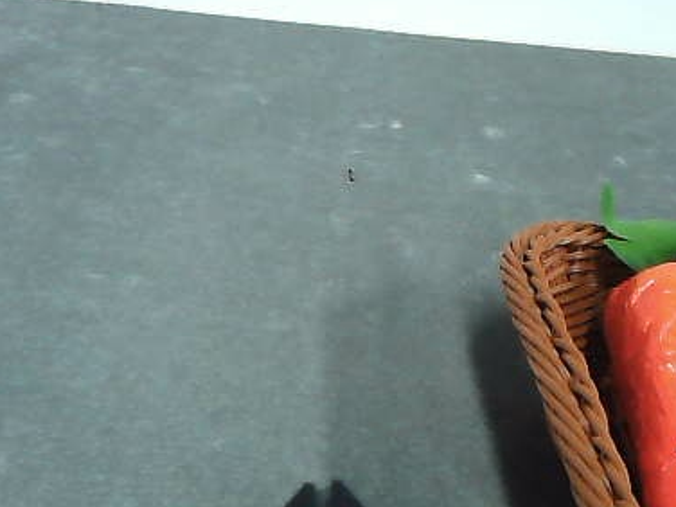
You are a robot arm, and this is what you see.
[request] Is the point at (455, 274) in excess of 80 cm from the lens?
A: No
B: Yes
[reply] A
[request] What's the length of the vector from the point at (142, 468) to the point at (423, 283)?
A: 17 cm
B: 30 cm
[reply] A
[request] The point at (423, 283) and the point at (414, 144): which of them is farther from the lens?
A: the point at (423, 283)
B: the point at (414, 144)
[reply] B
[request] Between the point at (595, 130) and the point at (619, 426), which is further from where the shot was taken?
A: the point at (595, 130)
B: the point at (619, 426)
[reply] A
[request] How far from the camera would you say the point at (522, 310) is?
A: 27 cm
B: 18 cm
C: 8 cm
D: 12 cm
[reply] A
[request] Estimate the camera's range to the point at (142, 468).
A: 46 cm
B: 28 cm
[reply] B
